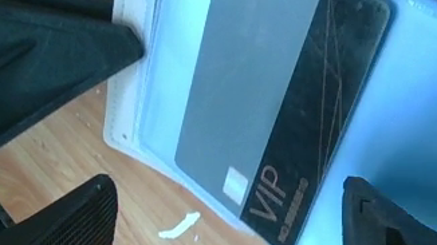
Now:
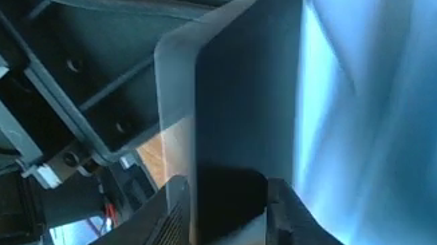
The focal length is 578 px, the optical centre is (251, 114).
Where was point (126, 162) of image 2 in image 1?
out of view
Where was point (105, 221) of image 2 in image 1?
out of view
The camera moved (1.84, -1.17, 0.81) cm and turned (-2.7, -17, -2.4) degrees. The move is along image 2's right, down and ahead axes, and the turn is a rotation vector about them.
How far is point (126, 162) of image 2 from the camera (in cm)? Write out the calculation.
Same point in image 1: out of view, so can't triangulate
Depth by eye: about 47.7 cm
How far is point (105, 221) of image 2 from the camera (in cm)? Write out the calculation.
Same point in image 1: out of view, so can't triangulate
Depth by eye: about 50.6 cm
